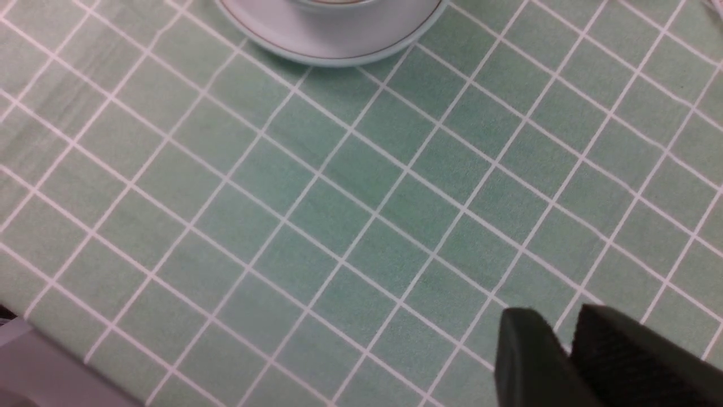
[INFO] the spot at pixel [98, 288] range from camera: 0.333 metres
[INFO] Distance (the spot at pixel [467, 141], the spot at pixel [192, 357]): 0.236 metres
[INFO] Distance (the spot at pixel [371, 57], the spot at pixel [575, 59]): 0.153 metres
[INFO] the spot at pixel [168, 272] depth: 0.338 metres
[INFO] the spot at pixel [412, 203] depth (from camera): 0.355 metres
